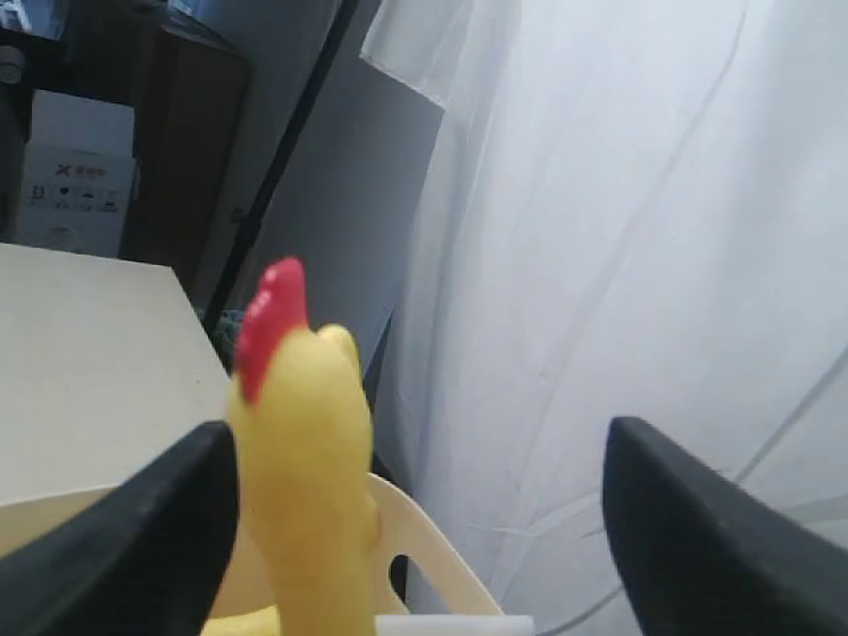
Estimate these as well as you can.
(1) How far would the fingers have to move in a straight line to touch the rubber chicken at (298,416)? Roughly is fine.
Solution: 3 centimetres
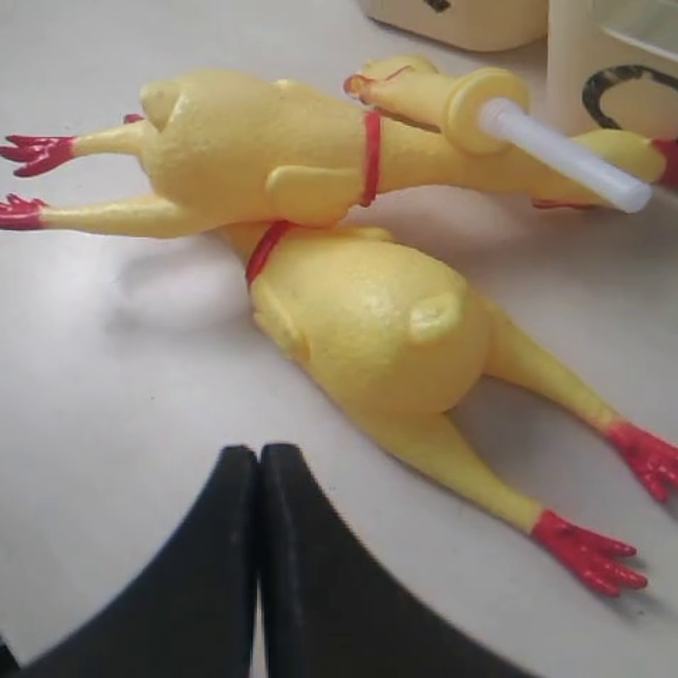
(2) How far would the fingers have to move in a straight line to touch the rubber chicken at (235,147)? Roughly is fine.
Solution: 24 centimetres
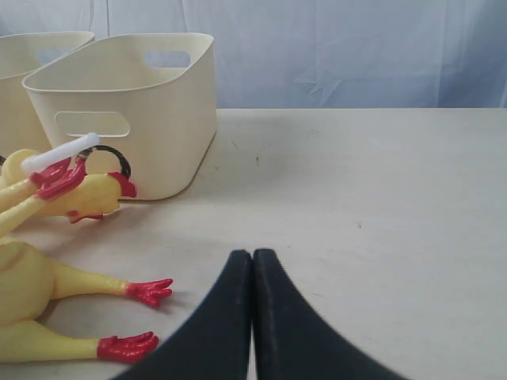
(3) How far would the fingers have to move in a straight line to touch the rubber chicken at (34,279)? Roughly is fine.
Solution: 26 centimetres
